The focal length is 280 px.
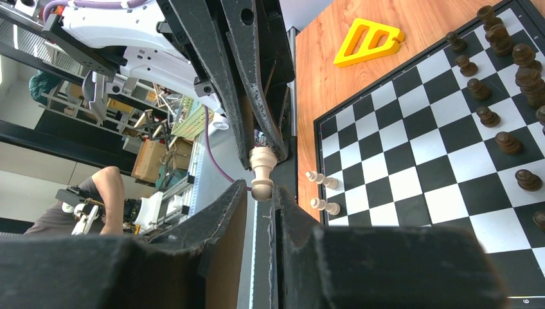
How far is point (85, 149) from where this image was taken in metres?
4.157

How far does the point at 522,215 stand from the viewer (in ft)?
0.789

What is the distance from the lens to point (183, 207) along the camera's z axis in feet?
2.995

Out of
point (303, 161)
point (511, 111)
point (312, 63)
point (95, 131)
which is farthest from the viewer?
point (95, 131)

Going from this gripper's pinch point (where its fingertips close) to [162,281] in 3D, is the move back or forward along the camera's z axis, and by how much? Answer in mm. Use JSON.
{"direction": "back", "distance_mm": 103}

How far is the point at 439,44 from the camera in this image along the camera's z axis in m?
0.360

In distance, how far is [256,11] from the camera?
0.504ft

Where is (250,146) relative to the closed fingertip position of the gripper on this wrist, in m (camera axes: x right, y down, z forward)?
(-0.005, -0.022, 0.006)

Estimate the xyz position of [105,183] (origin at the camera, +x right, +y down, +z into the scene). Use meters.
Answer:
(-0.627, 0.117, 1.044)

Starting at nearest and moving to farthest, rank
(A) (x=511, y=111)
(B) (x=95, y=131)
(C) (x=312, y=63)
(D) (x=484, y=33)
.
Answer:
(A) (x=511, y=111), (D) (x=484, y=33), (C) (x=312, y=63), (B) (x=95, y=131)

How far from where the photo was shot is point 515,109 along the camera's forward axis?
0.888ft

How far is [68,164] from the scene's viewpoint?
394.3 cm

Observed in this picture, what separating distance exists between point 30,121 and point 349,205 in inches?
188.79

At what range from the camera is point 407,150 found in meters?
0.347

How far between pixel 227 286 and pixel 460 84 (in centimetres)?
35.5

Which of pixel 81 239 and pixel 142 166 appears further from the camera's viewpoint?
pixel 142 166

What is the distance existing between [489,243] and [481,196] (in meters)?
0.045

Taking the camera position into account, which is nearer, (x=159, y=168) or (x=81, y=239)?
(x=81, y=239)

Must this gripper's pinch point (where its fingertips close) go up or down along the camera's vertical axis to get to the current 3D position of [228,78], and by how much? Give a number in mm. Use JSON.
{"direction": "up", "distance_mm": 60}

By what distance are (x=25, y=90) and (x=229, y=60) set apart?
16.588 feet

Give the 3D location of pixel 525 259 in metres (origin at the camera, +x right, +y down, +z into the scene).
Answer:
(0.215, 0.089, 0.230)

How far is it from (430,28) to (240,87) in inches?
15.08

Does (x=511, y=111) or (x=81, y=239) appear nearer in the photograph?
(x=81, y=239)

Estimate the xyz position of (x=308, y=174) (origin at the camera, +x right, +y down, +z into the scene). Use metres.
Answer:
(0.056, 0.031, 0.400)

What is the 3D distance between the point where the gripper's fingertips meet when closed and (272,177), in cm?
45.3

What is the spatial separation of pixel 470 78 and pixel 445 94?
2.9cm

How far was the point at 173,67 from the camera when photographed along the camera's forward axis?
0.483m
